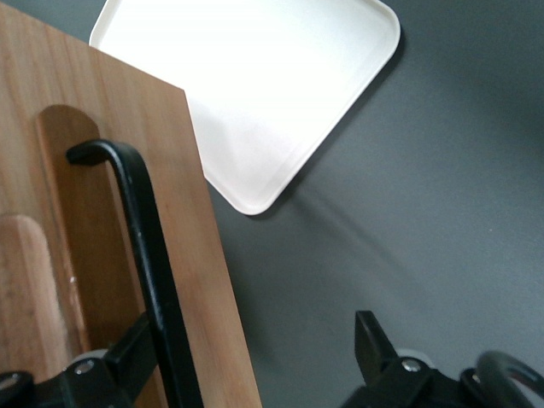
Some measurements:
Operator: Distance between the tray at (254,75) and the surface at (477,96) please
1: 37.1cm 2: 23.7cm
Robot: 2
Operator: Distance between the surface at (371,261) and the surface at (336,177) please
1: 9.9cm 2: 18.3cm
Robot: 1
Operator: Distance between the surface at (496,386) and the handle at (144,247) please
1: 3.1cm 2: 23.3cm 3: 11.9cm 4: 6.0cm
Robot: 3
Operator: Distance between the surface at (86,31) and the surface at (460,382) please
1: 30.7cm 2: 62.3cm 3: 15.1cm
Robot: 2
Operator: What's the depth of the handle at (144,247) in this frame?
1: 20.4cm 2: 33.0cm 3: 7.7cm 4: 12.6cm
Robot: 4
